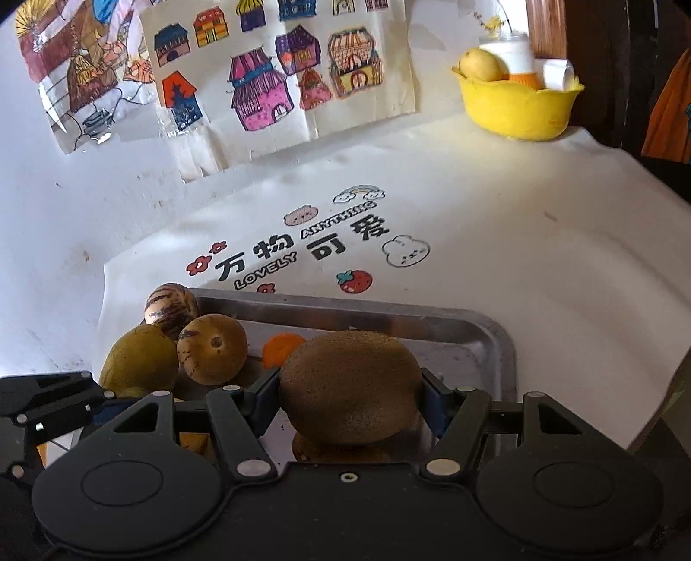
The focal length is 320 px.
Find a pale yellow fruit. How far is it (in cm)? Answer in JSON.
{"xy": [478, 65], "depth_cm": 30.9}
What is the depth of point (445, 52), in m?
0.402
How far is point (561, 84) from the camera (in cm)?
31.5
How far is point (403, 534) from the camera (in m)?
0.040
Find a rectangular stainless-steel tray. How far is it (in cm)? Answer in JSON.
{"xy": [464, 347], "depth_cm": 20.3}
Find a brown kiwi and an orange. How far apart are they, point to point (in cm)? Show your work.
Brown kiwi: at (349, 386), depth ≈ 10.9 cm
Orange: at (277, 349), depth ≈ 20.1 cm
Difference in the image plane ≈ 4.6 cm
Depth difference = 20.1 − 10.9 = 9.2 cm
Total distance = √(difference in the image plane² + depth difference²) = √(4.6² + 9.2²) = 10.3 cm
